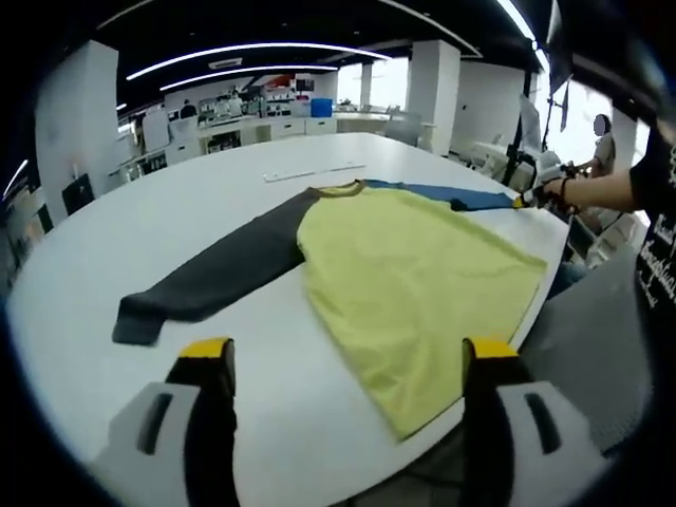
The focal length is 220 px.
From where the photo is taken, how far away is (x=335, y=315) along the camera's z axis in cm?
22.2

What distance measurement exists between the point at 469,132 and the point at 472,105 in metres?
0.704

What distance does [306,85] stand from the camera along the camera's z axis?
436.8 cm

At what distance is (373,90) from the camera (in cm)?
517.4

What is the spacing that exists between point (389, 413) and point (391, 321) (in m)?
0.097

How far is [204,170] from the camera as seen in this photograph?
636 mm

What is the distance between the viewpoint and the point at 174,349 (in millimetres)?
164

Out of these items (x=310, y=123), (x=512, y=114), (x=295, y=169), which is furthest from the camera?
(x=512, y=114)

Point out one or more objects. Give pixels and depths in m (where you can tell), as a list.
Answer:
- cuff (508, 201): 0.518 m
- white round table (74, 264)
- blue sleeve (454, 195)
- dark grey sleeve (206, 280): 0.245 m
- thin pale strip (312, 169): 0.601 m

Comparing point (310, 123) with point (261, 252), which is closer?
point (261, 252)

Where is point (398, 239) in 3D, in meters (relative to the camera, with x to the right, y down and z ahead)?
(0.080, -0.013, 0.335)

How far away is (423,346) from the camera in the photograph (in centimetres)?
19.4

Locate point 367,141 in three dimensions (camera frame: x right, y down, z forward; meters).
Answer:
(0.101, -0.521, 0.996)

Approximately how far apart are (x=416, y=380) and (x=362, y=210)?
0.299 metres

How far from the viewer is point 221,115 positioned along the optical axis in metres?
4.376

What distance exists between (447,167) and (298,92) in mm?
5320

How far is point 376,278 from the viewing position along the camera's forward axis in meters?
0.267

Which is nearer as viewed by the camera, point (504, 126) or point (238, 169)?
point (238, 169)
